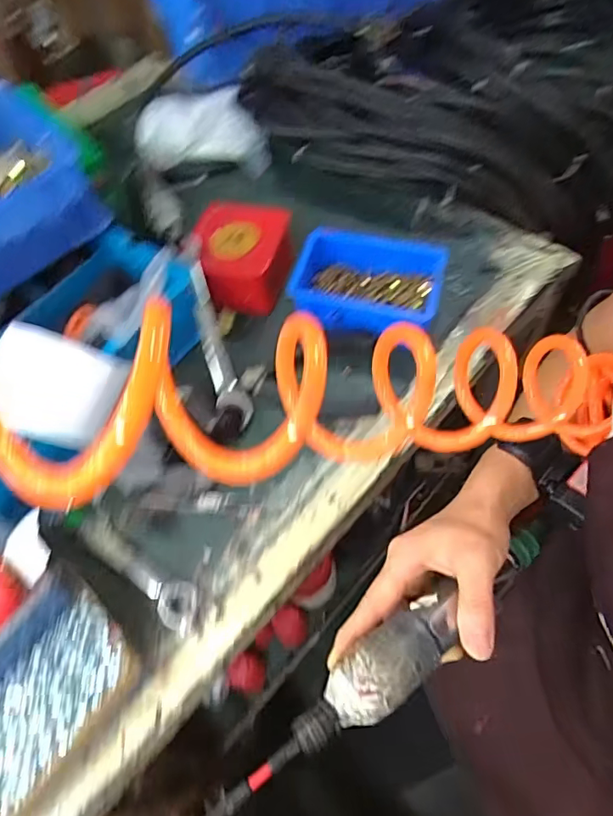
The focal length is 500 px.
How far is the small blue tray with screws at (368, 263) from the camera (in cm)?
52.4
